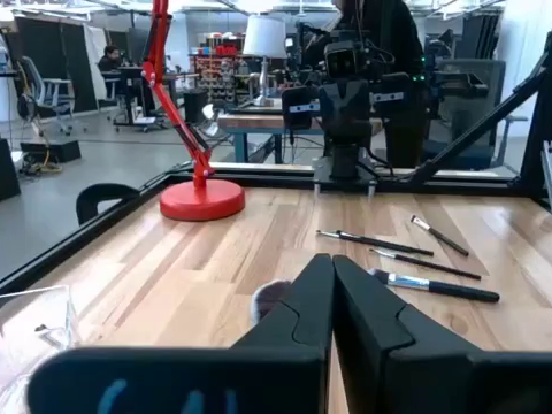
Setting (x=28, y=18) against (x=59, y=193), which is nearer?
(x=59, y=193)

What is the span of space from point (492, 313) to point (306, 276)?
365 mm

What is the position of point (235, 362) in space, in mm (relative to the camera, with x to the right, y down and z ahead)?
(-4, 14, 35)

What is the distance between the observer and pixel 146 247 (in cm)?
53.4

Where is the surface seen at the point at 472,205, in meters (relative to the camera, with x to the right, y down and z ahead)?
(0.354, -0.003, 0.647)

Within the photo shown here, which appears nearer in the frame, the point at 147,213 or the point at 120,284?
the point at 120,284

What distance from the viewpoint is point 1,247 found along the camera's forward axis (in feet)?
8.06

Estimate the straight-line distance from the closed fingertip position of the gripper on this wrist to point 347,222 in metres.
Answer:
0.50

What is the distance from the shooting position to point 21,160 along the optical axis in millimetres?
3824

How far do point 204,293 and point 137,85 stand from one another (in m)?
5.84

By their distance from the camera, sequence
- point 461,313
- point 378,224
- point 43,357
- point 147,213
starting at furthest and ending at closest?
point 147,213, point 378,224, point 461,313, point 43,357

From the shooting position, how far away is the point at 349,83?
526 millimetres

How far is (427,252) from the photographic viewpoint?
19.20 inches

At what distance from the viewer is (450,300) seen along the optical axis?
1.283 ft

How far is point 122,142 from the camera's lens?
5246 millimetres

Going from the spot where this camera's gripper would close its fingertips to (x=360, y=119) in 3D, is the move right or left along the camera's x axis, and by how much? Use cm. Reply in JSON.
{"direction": "right", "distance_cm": 10.2}

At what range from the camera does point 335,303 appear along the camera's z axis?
0.276 ft

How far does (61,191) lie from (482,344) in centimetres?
378.1

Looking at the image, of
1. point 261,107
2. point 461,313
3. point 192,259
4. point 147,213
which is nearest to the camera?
point 461,313

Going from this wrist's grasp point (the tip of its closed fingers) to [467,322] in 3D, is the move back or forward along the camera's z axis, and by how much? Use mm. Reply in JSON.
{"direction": "forward", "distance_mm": 247}

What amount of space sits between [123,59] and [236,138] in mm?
4149

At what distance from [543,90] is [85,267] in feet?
2.53

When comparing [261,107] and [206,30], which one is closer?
[261,107]

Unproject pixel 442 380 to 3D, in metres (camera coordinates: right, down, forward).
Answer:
(0.020, 0.020, 0.042)

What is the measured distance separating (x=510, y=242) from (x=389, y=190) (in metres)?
0.26

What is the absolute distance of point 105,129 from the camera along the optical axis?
564.0 centimetres

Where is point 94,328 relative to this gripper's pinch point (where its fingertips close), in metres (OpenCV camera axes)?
(-0.194, 0.098, 0.265)
